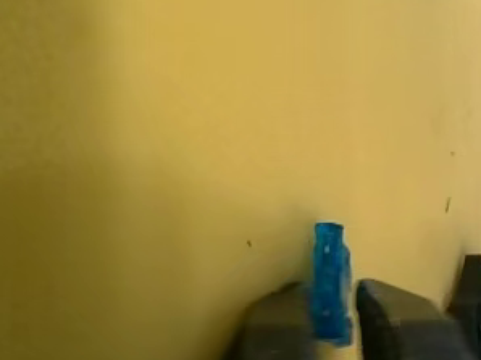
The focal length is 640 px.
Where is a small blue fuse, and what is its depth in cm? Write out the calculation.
Location: (331, 284)
Edge pixels: (331, 223), (331, 343)
Size in the image = 343 − 223 = 120 px
Actual size ≈ 2.0 cm
Depth = focal length × actual size / size in the image = 640 × 2.0 / 120 = 10.7 cm
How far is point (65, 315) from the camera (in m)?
0.064
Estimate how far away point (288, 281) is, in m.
0.101
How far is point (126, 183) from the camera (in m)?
0.072
